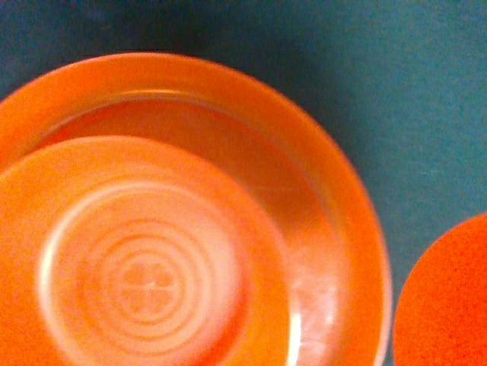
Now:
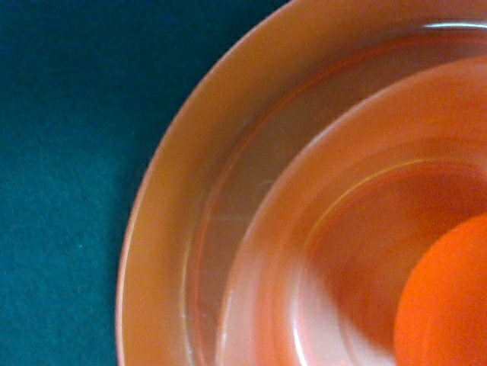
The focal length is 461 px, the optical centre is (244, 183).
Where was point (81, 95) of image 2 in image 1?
out of view
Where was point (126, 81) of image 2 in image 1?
out of view
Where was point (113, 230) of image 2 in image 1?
out of view
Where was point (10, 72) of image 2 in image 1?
out of view
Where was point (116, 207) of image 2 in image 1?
out of view
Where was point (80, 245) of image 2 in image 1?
out of view
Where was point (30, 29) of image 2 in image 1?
out of view
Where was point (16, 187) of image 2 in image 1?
out of view
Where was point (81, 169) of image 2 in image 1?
out of view
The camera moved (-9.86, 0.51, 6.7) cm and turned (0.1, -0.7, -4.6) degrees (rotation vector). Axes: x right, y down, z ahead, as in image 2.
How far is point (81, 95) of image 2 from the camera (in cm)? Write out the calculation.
Match in image 1: out of view, so can't triangulate
Depth by eye ≈ 14.0 cm
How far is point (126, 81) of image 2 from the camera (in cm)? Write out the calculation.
Match in image 1: out of view, so can't triangulate
Depth by eye ≈ 13.9 cm
